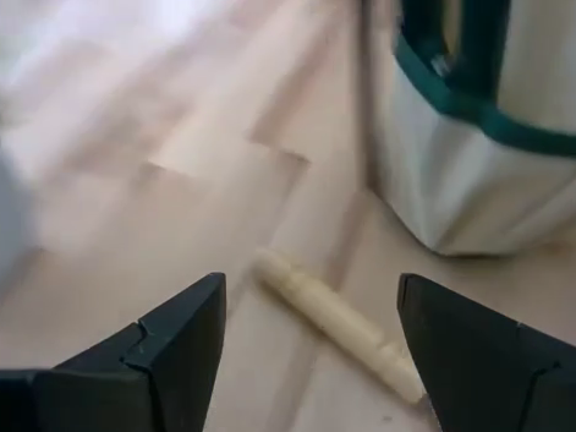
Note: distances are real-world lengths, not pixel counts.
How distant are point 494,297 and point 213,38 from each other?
1.003 ft

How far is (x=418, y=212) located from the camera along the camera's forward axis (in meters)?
0.204

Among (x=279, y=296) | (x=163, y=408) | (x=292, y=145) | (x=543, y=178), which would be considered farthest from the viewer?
(x=292, y=145)

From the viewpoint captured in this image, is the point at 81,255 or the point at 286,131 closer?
the point at 81,255

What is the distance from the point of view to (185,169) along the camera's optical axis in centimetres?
24.0

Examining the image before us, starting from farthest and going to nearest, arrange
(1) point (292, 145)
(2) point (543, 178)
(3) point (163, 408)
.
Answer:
(1) point (292, 145) → (2) point (543, 178) → (3) point (163, 408)

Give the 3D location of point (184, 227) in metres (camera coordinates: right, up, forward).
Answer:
(-0.056, -0.006, 0.210)

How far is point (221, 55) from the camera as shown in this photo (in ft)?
1.109

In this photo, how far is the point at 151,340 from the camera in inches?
2.61

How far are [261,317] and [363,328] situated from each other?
47 mm

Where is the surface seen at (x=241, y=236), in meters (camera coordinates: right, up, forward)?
(-0.025, -0.011, 0.211)

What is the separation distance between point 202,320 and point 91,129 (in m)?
0.219

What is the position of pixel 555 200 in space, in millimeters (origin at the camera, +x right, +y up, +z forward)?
(107, 6, 159)

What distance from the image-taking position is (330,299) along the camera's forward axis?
7.29 inches

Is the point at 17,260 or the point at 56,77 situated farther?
the point at 56,77

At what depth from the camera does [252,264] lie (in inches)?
7.87

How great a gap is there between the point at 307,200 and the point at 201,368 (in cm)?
16.4

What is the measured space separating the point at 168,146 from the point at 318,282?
135 mm

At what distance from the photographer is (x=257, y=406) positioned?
157mm

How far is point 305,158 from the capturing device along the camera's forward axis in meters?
0.263

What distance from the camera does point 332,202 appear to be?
9.40 inches
